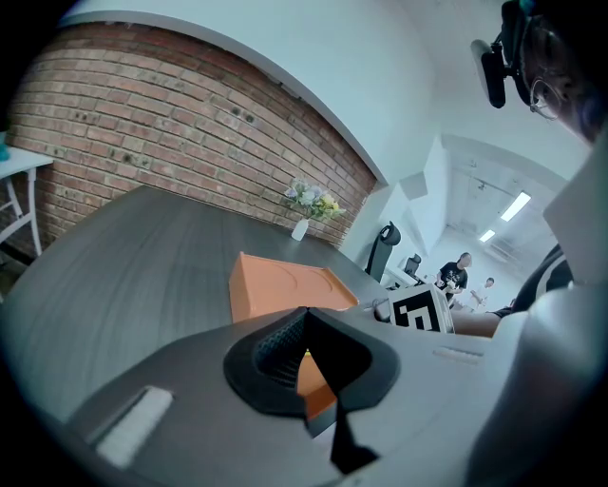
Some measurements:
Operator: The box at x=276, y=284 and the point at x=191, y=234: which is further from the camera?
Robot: the point at x=191, y=234
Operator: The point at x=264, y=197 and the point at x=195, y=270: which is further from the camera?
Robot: the point at x=264, y=197
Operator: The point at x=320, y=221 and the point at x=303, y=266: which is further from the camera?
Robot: the point at x=320, y=221
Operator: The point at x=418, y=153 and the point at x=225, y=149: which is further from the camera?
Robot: the point at x=418, y=153
